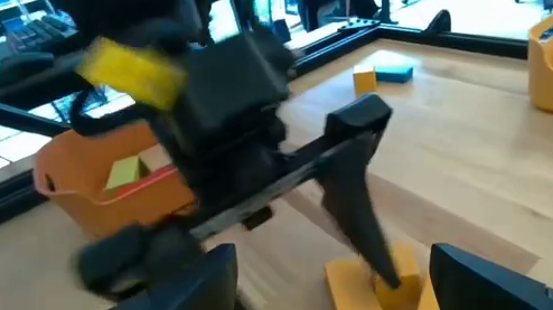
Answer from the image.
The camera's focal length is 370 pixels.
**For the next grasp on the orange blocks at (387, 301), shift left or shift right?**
right

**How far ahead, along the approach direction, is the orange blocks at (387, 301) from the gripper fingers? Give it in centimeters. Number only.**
11.2

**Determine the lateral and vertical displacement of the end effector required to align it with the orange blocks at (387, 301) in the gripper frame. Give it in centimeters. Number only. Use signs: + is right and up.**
(4.6, -10.0)

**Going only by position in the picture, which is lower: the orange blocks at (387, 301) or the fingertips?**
the orange blocks at (387, 301)

